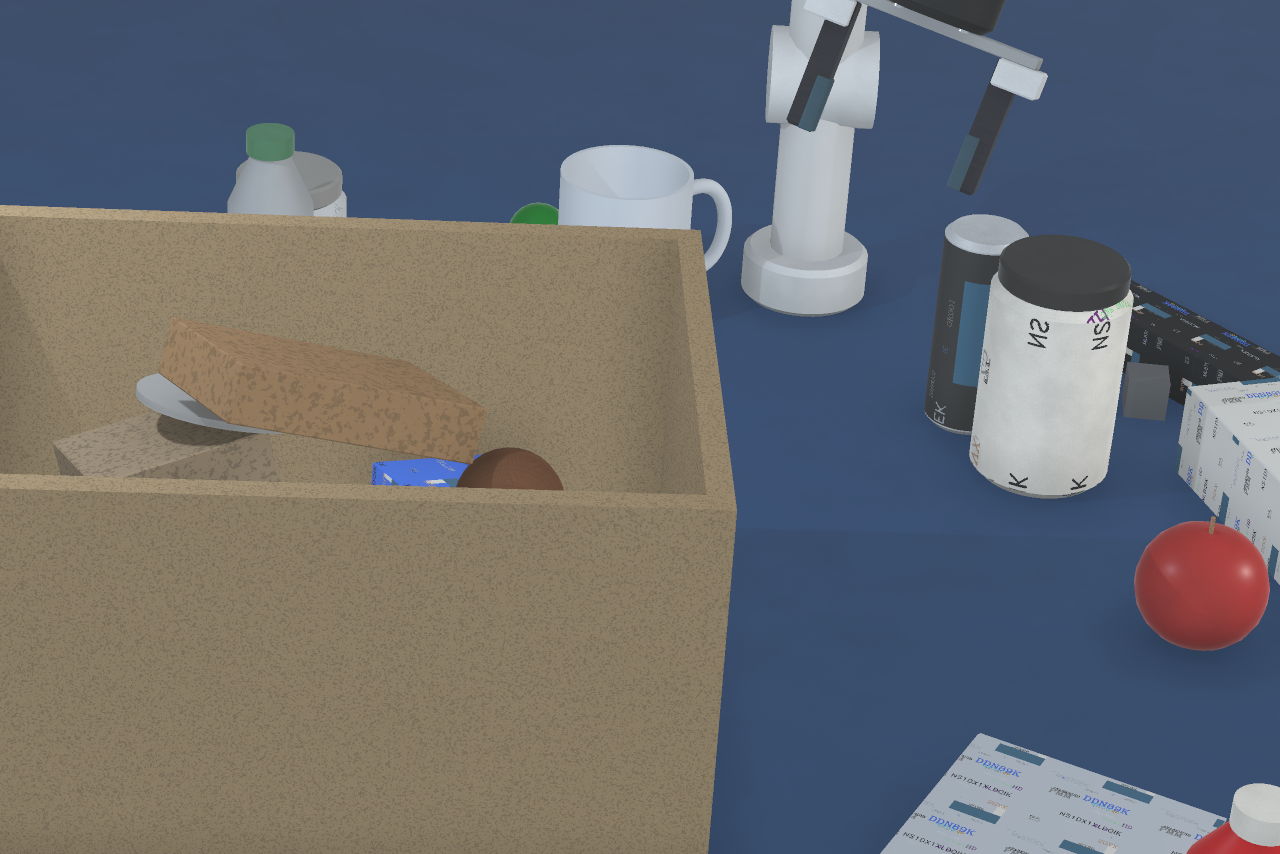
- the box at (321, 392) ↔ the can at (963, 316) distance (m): 0.54
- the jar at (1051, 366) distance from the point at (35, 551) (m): 0.68
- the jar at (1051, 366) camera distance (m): 1.78
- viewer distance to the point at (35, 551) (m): 1.36
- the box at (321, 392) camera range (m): 1.45
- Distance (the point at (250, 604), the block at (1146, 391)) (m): 0.75
